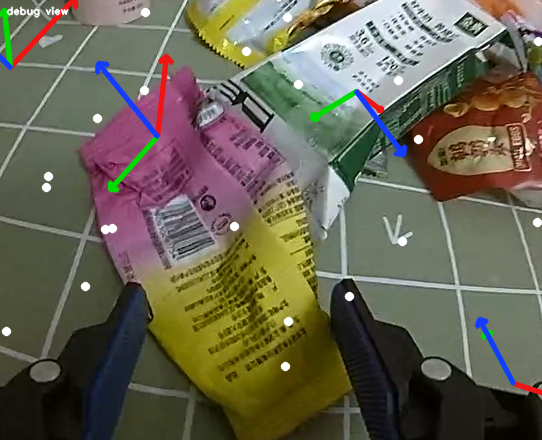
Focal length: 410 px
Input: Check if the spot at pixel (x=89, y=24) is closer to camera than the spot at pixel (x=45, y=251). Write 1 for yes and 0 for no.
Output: 0
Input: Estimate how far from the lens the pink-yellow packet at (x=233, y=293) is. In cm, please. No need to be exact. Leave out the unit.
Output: 12
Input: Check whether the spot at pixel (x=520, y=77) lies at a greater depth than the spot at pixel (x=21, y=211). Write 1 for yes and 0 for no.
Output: 1
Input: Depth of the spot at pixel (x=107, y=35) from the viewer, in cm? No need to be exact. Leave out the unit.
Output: 21
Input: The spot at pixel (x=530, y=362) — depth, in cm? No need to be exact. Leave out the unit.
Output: 14
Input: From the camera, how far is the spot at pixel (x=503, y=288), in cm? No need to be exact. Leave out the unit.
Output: 16
